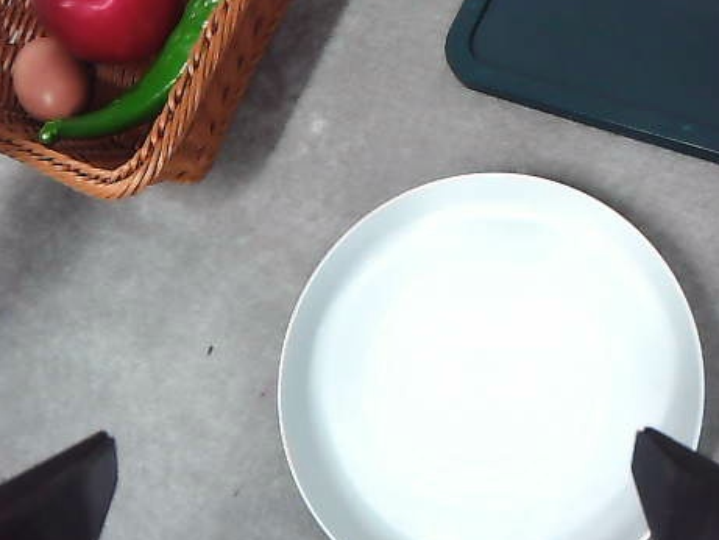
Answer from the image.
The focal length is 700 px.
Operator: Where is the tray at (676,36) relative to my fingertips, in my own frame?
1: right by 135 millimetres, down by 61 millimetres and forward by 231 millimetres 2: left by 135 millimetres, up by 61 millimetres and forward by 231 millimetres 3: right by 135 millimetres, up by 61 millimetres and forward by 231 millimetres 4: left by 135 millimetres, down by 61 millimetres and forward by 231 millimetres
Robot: 3
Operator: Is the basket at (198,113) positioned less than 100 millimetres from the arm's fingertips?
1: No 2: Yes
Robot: 1
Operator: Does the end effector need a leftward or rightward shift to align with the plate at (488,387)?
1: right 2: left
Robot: 1
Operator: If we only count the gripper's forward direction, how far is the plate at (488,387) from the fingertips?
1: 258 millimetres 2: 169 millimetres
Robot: 2
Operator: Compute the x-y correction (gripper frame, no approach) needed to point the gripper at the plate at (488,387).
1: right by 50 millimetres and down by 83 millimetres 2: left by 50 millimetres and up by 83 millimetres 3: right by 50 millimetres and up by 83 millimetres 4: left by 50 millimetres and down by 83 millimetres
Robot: 1
